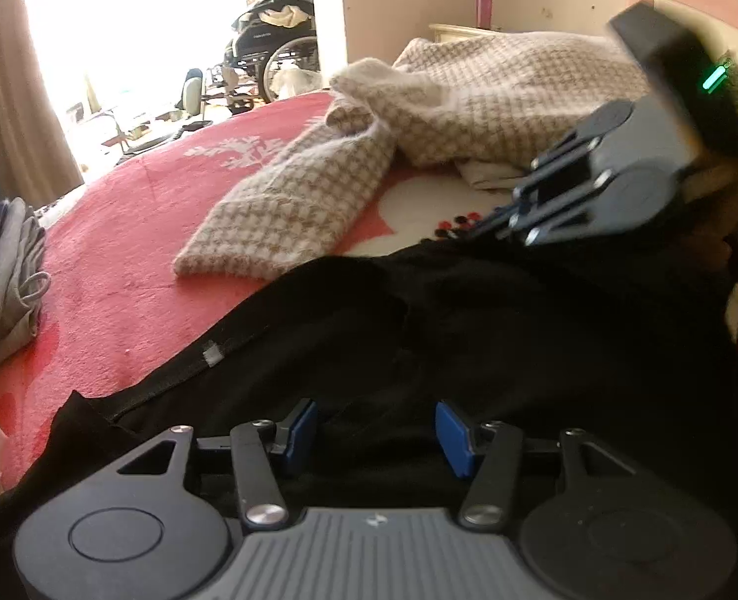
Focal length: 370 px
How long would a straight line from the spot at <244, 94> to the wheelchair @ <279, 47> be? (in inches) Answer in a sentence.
The 3D distance between the spot at <244, 94> and the wheelchair @ <279, 47> comes to 12.9 in.
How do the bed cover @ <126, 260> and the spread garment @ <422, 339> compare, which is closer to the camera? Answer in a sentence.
Comparing the bed cover @ <126, 260> with the spread garment @ <422, 339>, the nearer to the camera is the spread garment.
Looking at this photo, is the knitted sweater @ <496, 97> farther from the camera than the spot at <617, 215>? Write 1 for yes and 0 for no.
1
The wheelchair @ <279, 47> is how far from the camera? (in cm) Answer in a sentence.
From the viewpoint of this photo, the wheelchair @ <279, 47> is 149.0 cm away.
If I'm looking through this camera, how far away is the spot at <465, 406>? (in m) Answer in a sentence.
The distance from the camera to the spot at <465, 406> is 0.154 m.
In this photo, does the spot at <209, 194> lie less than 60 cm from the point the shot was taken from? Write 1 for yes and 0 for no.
1
